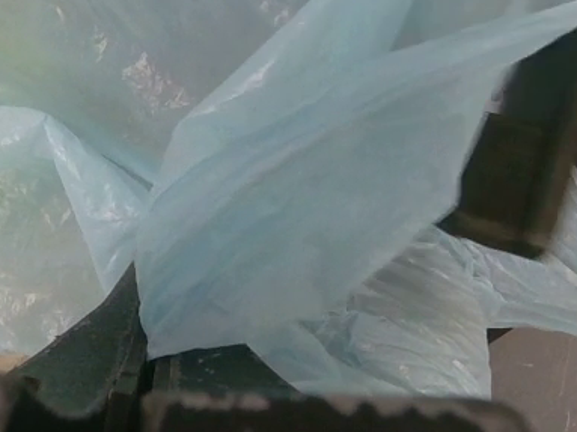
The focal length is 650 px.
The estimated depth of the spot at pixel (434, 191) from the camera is five inches.
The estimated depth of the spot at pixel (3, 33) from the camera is nine inches.
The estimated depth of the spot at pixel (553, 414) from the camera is fifteen inches.
